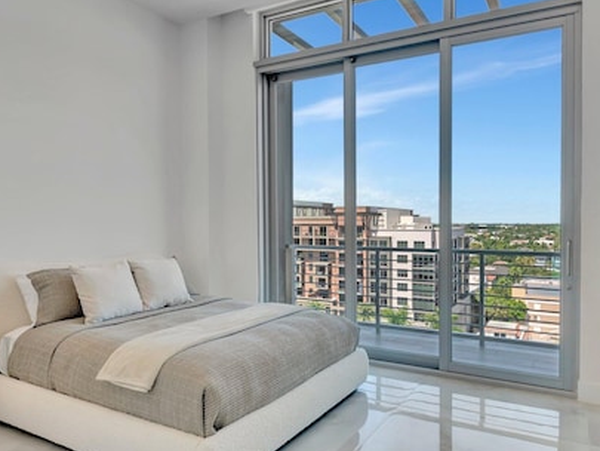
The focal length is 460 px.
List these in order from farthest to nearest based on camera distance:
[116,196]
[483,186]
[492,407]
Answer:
1. [116,196]
2. [483,186]
3. [492,407]

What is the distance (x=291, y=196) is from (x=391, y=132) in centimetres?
118

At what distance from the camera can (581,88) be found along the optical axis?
2.90 meters

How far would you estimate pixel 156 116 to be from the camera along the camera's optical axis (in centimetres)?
459

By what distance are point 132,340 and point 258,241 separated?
2.07 meters

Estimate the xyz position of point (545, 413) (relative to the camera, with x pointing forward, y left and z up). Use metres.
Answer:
(2.66, -1.57, -1.19)

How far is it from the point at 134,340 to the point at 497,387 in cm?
246

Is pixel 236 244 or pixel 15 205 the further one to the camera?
pixel 236 244

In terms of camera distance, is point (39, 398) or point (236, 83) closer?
point (39, 398)

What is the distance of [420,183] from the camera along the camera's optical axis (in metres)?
3.65

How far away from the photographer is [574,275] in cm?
291

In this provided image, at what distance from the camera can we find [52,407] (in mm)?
2576

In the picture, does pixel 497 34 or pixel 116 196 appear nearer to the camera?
pixel 497 34

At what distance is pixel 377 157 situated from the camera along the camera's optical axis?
3.88 m

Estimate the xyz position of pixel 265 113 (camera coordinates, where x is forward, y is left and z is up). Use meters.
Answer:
(4.56, 0.30, 1.07)

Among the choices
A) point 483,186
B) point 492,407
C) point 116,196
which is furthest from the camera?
point 116,196

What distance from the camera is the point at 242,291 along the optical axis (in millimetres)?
4543

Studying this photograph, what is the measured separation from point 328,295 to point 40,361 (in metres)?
2.24

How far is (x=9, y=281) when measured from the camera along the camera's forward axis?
10.7ft

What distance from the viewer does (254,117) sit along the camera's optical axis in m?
4.50

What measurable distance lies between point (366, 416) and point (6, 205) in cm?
287

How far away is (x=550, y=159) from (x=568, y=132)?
0.68ft

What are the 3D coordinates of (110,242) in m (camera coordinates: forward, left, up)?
(4.17, 1.59, -0.16)
